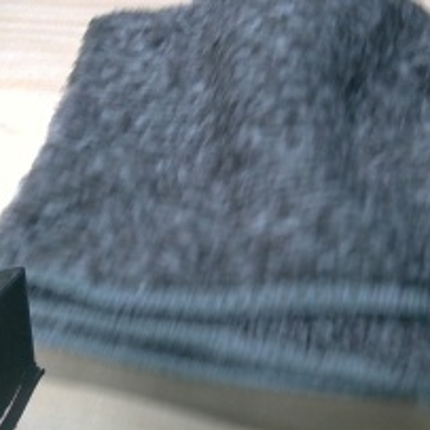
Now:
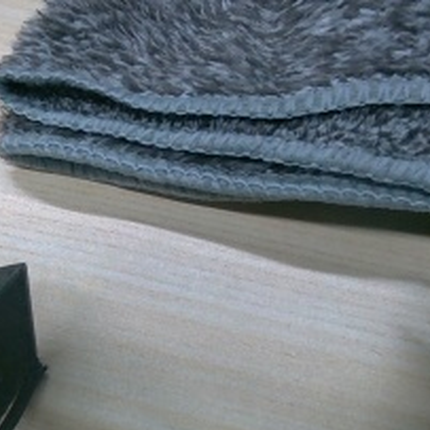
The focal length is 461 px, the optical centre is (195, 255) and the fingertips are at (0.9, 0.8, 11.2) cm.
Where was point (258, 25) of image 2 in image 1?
[209, 202]
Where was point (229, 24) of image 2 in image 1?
[184, 199]
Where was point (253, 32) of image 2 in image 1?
[204, 210]
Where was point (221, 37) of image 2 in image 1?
[176, 215]
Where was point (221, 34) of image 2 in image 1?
[176, 212]
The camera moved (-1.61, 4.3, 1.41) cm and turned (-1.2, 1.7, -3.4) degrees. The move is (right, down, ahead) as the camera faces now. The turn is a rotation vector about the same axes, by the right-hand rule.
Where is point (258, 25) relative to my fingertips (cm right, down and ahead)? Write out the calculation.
Same point in image 1: (209, 202)
Lens distortion: small
Corrected for the turn = (209, 202) rotated by (1.2, -1.7, 3.4) degrees = (199, 193)
Shift in y = 193 − 25 = 168 px
Pixels from centre = 193 − 255 = -62 px
Depth = (focal length × move down − pixels from centre × move ahead) / shift = (461 × 4.3 − (-62) × 1.41) / 168 = (1982.3 − (-87.42)) / 168 = 2069.72 / 168 = 12.3 cm
Right of the camera = (x − centre x) × depth / focal length = (258 − 195) × 12.3 / 461 = 1.7 cm
Down from the camera = (y − centre y) × depth / focal length = (25 − 255) × 12.3 / 461 = -6.1 cm
From the fingertips = (right, down, depth) − fingertips = (1.7, -6.1, 12.3) − (0.9, 0.8, 11.2) = (0.8, -6.9, 1.1) cm
Between the fingers? no
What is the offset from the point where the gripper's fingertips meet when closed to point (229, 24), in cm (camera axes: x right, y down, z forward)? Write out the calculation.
Same point in image 1: (184, 199)
Lens distortion: small
Corrected for the turn = (184, 199) rotated by (1.2, -1.7, 3.4) degrees = (174, 188)
Shift in y = 188 − 24 = 164 px
Pixels from centre = 188 − 255 = -67 px
Depth = (focal length × move down − pixels from centre × move ahead) / shift = (461 × 4.3 − (-67) × 1.41) / 164 = (1982.3 − (-94.47)) / 164 = 2076.77 / 164 = 12.7 cm
Right of the camera = (x − centre x) × depth / focal length = (229 − 195) × 12.7 / 461 = 0.9 cm
Down from the camera = (y − centre y) × depth / focal length = (24 − 255) × 12.7 / 461 = -6.4 cm
From the fingertips = (right, down, depth) − fingertips = (0.9, -6.4, 12.7) − (0.9, 0.8, 11.2) = (0.0, -7.2, 1.5) cm
Between the fingers? no
